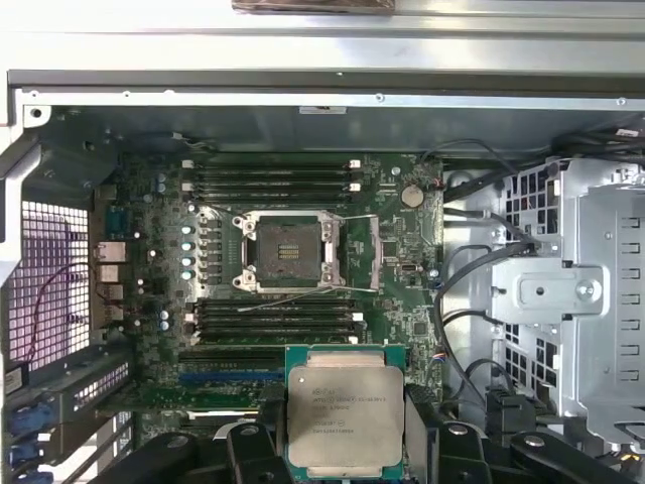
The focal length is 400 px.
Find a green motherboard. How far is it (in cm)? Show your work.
Location: (218, 296)
Edges: (122, 296), (437, 284)
Size in the image = √((437 − 122)² + (296 − 284)²) = 315 px
Actual size ≈ 28.8 cm
Depth = focal length × actual size / size in the image = 400 × 28.8 / 315 = 36.6 cm
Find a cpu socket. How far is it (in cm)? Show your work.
Location: (289, 246)
Edges: (241, 252), (336, 252)
Size in the image = 336 − 241 = 95 px
Actual size ≈ 8.6 cm
Depth = focal length × actual size / size in the image = 400 × 8.6 / 95 = 36.2 cm
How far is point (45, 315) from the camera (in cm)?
27.4
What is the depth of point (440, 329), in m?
0.365
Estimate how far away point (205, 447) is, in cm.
10.6
